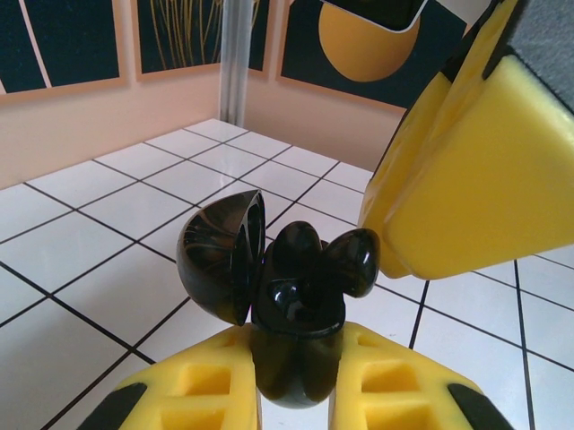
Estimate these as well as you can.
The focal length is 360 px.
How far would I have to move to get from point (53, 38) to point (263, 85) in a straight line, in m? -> 0.402 meters
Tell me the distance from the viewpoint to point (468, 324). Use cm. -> 35.9 centimeters
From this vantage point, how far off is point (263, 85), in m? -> 0.747 meters
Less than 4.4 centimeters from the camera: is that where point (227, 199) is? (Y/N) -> N
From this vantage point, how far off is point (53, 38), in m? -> 0.427 meters
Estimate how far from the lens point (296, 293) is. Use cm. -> 7.6 centimeters
